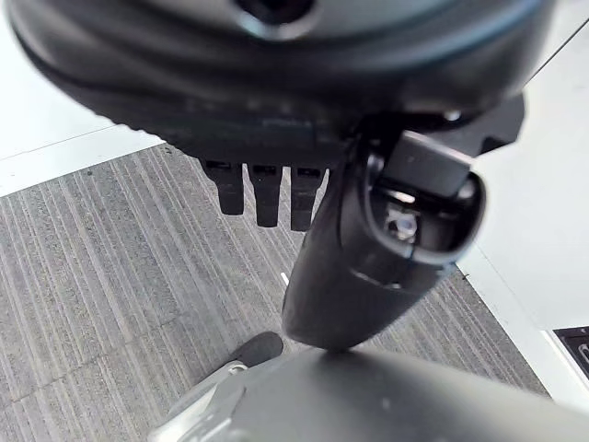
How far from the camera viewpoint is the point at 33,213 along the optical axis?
617 millimetres

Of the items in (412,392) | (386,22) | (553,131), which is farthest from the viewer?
(553,131)

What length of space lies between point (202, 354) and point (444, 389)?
620 mm

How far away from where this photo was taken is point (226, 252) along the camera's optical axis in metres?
0.669

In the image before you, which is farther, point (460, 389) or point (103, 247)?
point (103, 247)

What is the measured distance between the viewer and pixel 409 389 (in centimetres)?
6.3

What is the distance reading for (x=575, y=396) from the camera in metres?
0.625

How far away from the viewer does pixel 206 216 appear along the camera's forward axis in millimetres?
692

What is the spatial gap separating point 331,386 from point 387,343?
2.085 feet

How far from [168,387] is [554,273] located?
0.793m

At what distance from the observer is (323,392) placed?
0.074 metres

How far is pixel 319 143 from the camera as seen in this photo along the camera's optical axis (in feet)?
0.209

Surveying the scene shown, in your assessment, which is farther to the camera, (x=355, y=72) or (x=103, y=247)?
(x=103, y=247)

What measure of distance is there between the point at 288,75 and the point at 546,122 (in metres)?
0.579

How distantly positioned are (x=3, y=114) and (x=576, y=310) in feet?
3.687

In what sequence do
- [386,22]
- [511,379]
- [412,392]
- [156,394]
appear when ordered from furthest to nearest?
1. [511,379]
2. [156,394]
3. [412,392]
4. [386,22]

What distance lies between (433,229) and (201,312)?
63.8 cm

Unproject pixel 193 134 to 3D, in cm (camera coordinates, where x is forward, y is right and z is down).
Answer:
(6.5, -2.7, -2.3)

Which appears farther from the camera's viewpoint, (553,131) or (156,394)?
(156,394)

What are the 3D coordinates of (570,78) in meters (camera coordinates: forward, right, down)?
(0.398, 0.380, -0.221)

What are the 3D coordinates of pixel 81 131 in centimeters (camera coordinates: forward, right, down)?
(58.8, -47.6, -21.1)

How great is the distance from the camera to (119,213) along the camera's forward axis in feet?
2.149

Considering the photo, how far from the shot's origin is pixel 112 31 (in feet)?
0.142
